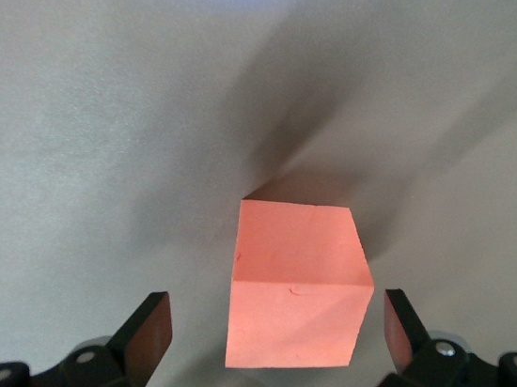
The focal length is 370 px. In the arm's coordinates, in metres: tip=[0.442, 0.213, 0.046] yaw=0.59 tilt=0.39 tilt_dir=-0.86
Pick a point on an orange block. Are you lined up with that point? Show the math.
Orange block: at (302, 292)
Going straight down, the gripper lands at: (279, 295)
Gap right in the picture ≈ 0.010 m
Gap up in the picture ≈ 0.016 m
Picture right, in the arm's axes = (cos(yaw), sin(yaw)) = (cos(0.59), sin(0.59)) = (0.831, 0.556)
Picture up, in the arm's axes = (-sin(yaw), cos(yaw)) = (-0.556, 0.831)
Move = gap right × picture right + gap up × picture up = 0.010 × (0.831, 0.556) + 0.016 × (-0.556, 0.831) = (-0.001, 0.019) m
New position = tip + move = (0.442, 0.213) + (-0.001, 0.019) = (0.441, 0.232) m
Distance to move = √((-0.001)² + 0.019²) = 0.019 m
Lined up (within 0.02 m)? 0.019 < 0.02, so yes
